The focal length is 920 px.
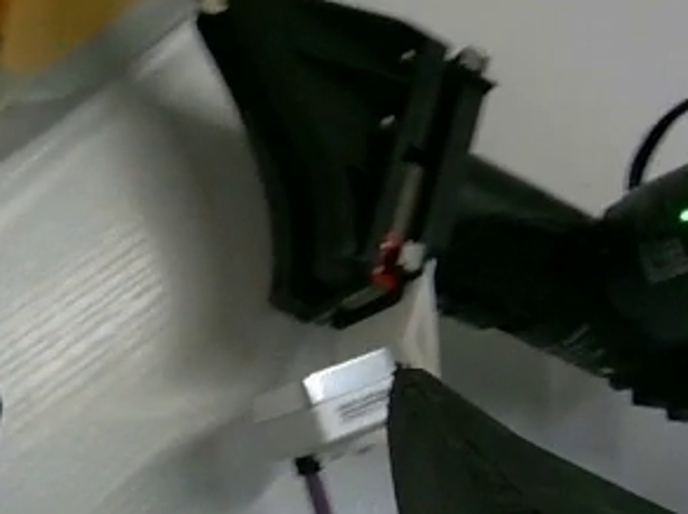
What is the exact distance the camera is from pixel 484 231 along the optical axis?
33.8 cm

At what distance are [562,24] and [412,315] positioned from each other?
28.2 cm

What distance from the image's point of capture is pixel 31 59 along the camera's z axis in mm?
265

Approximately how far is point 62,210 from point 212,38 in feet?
0.296

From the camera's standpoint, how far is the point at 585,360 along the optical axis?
14.57 inches

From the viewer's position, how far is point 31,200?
1.153ft

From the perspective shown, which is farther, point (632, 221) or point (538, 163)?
point (538, 163)

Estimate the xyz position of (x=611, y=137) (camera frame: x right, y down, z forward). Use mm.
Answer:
(142, -64, 518)

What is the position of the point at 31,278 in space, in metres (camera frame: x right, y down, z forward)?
(-0.120, 0.008, 0.343)

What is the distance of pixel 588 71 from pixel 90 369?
0.324 meters

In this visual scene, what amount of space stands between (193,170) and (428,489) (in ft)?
0.943

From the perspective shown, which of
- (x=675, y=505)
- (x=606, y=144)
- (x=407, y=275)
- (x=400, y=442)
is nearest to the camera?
(x=400, y=442)

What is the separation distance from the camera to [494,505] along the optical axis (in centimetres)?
9.2

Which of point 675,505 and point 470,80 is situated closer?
point 470,80

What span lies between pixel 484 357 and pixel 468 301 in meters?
0.092

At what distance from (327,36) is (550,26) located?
0.741 ft

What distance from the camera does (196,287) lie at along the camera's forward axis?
376 mm

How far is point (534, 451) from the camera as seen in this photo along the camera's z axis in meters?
0.108

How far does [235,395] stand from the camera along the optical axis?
0.372 metres

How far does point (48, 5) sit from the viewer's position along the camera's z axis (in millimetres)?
236

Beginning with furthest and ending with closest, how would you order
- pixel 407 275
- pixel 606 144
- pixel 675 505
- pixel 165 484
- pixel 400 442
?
pixel 606 144 → pixel 675 505 → pixel 165 484 → pixel 407 275 → pixel 400 442

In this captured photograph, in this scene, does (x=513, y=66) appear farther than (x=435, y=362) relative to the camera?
Yes

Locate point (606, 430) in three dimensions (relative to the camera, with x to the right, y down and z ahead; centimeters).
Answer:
(12.5, 8.4, 46.1)
